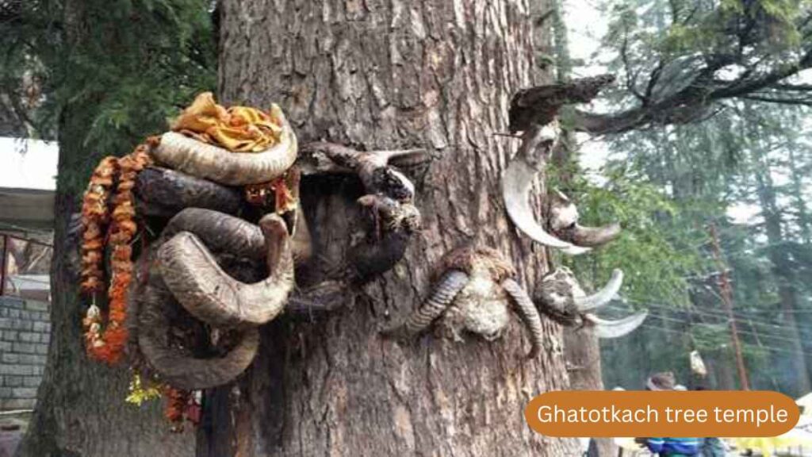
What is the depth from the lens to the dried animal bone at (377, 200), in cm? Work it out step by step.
Edges: (363, 150), (363, 281)
Physical size parallel to the image plane: about 21.0 cm
Size in the image = 281 - 150 = 131 px
Focal length: about 750 px
Depth = focal length * physical size / size in the image = 750 * 21.0 / 131 = 120.2 cm
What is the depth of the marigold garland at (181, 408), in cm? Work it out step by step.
Edges: (176, 388), (176, 432)
Physical size parallel to the image plane: about 8.0 cm
Size in the image = 432 - 388 = 44 px
Depth = focal length * physical size / size in the image = 750 * 8.0 / 44 = 136.4 cm
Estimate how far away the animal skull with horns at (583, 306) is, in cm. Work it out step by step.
Edges: (537, 306), (647, 311)
Physical size parallel to the image plane: about 20.5 cm
Size in the image = sqrt((647 - 537)^2 + (311 - 306)^2) = 110 px
Depth = focal length * physical size / size in the image = 750 * 20.5 / 110 = 139.8 cm
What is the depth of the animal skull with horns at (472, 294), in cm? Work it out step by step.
Edges: (385, 329), (540, 352)
Physical size parallel to the image plane: about 26.6 cm
Size in the image = sqrt((540 - 385)^2 + (352 - 329)^2) = 157 px
Depth = focal length * physical size / size in the image = 750 * 26.6 / 157 = 127.1 cm
